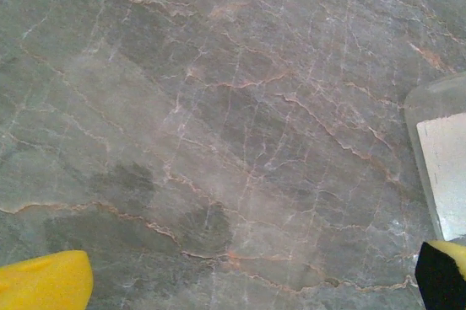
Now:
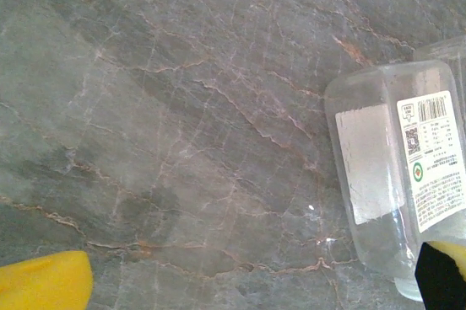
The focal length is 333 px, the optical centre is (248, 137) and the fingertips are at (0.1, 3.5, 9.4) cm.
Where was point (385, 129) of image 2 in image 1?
out of view
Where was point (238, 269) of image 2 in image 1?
[324, 284]
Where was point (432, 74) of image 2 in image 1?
out of view
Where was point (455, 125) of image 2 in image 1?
out of view
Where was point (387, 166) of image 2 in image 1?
out of view
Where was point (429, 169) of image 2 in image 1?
out of view
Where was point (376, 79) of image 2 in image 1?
[465, 85]
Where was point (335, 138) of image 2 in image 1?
[418, 149]
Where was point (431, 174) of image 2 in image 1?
out of view
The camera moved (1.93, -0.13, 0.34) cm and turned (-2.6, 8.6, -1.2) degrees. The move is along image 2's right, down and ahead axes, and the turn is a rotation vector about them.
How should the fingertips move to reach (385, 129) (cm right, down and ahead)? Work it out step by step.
Same point in image 1: out of view, so can't triangulate
Depth ≈ 20.4 cm
Right of the camera = (x − centre x) × depth ÷ focal length = (385 − 248) × 20.4 ÷ 333 = 8.4 cm
Down from the camera = (y − centre y) × depth ÷ focal length = (129 − 137) × 20.4 ÷ 333 = -0.5 cm
Offset = (right, down, depth) − fingertips = (8.4, -0.5, 20.4) − (0.1, 3.5, 9.4) = (8.3, -4.0, 11.0) cm
Between the fingers? no
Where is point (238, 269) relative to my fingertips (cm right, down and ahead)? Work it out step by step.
Same point in image 1: (324, 284)
Lens distortion: small
Corrected for the turn = (324, 284) rotated by (2.6, -8.6, 1.2) degrees = (269, 264)
Shift in x = 269 − 238 = 31 px
Pixels from centre = 269 − 248 = 21 px
Depth = (focal length × move right − pixels from centre × move ahead) ÷ shift = (333 × 1.93 − 21 × 0.34) ÷ 31 = (642.69 − 7.14) ÷ 31 = 635.55 ÷ 31 = 20.5 cm
Right of the camera = (x − centre x) × depth ÷ focal length = (238 − 248) × 20.5 ÷ 333 = -0.6 cm
Down from the camera = (y − centre y) × depth ÷ focal length = (269 − 137) × 20.5 ÷ 333 = 8.1 cm
Offset = (right, down, depth) − fingertips = (-0.6, 8.1, 20.5) − (0.1, 3.5, 9.4) = (-0.7, 4.6, 11.1) cm
Between the fingers? no
